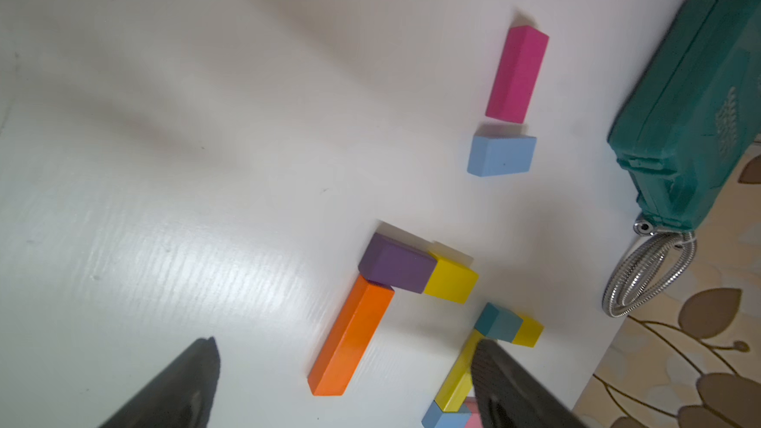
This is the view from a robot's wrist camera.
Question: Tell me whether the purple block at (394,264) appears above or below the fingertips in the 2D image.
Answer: In the 2D image, the purple block at (394,264) is above the fingertips.

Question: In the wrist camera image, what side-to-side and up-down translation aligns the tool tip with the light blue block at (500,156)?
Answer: 4.8 inches to the right and 0.3 inches up should do it.

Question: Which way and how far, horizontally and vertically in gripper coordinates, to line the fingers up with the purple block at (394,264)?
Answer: Aligning the claw with the purple block at (394,264) in the gripper's frame takes 1.4 inches to the right and 2.0 inches down.

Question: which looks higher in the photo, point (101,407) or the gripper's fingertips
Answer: The gripper's fingertips are higher in the photo.

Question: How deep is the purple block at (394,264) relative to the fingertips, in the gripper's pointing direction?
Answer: Something like 4.0 inches.

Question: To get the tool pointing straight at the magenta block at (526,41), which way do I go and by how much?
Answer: The move is 5.0 inches to the right and 3.3 inches up.

